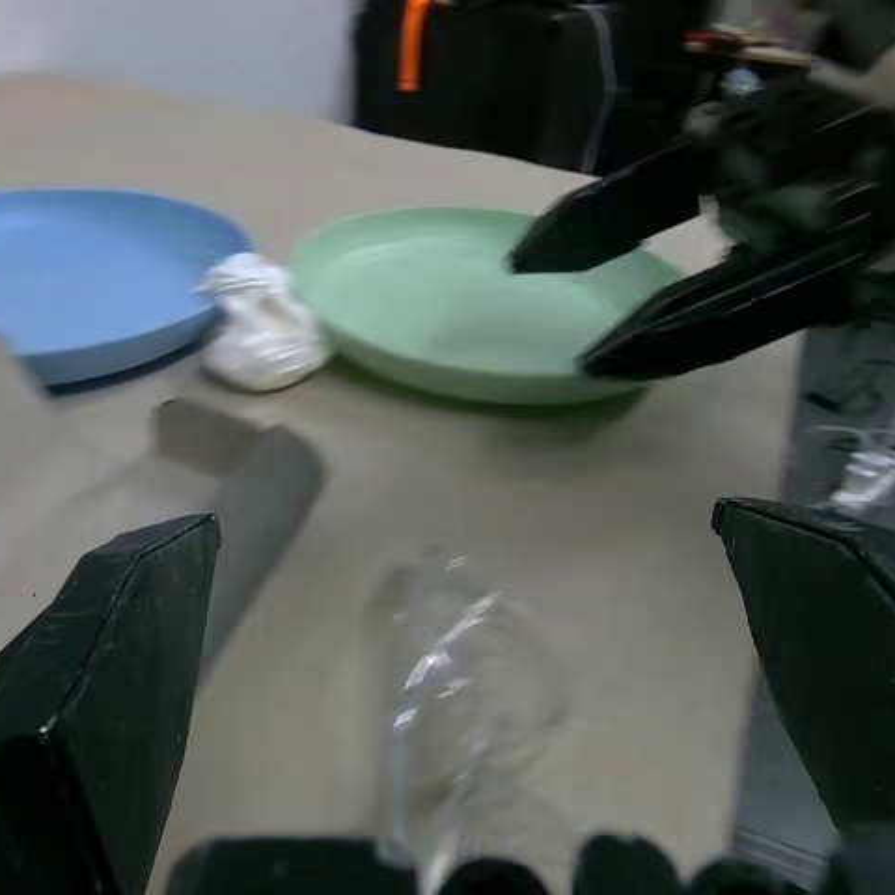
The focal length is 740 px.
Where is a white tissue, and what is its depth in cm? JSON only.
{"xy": [271, 345], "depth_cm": 29.7}
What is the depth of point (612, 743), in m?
0.18
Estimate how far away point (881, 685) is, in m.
0.07
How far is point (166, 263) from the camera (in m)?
0.37
